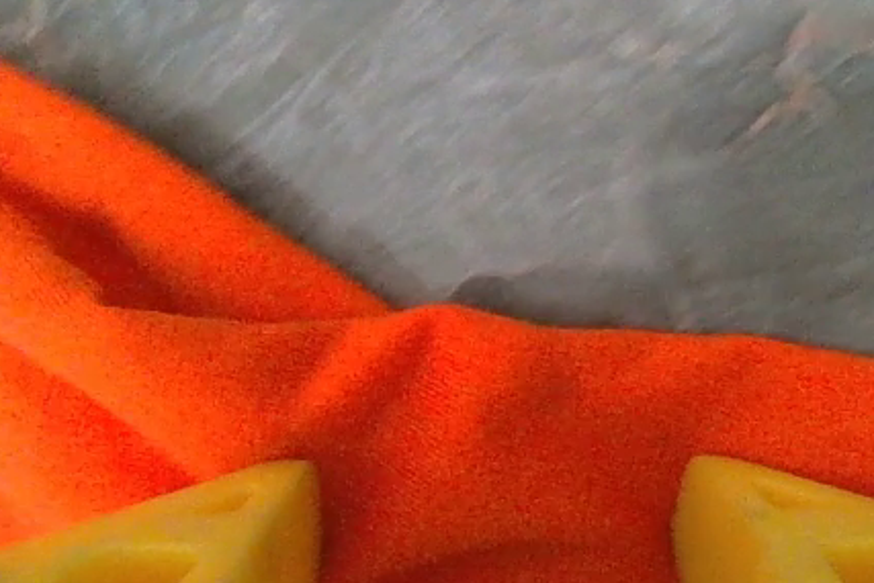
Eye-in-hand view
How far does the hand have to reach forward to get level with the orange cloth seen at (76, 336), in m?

about 0.012 metres

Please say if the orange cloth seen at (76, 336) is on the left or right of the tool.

left

